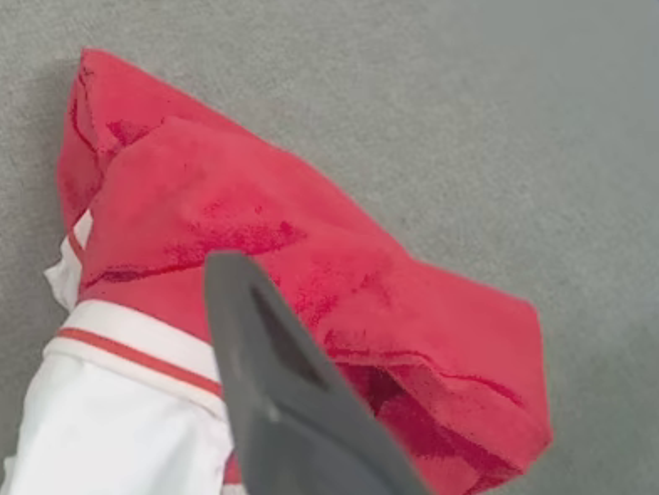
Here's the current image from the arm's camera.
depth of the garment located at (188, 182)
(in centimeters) 25.7 cm
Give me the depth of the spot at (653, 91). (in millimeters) 600 mm
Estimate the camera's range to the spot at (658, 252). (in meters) 0.519 m
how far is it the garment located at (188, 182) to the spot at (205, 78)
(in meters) 0.136 m
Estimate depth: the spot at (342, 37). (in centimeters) 45.1 cm
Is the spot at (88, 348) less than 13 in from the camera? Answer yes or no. yes
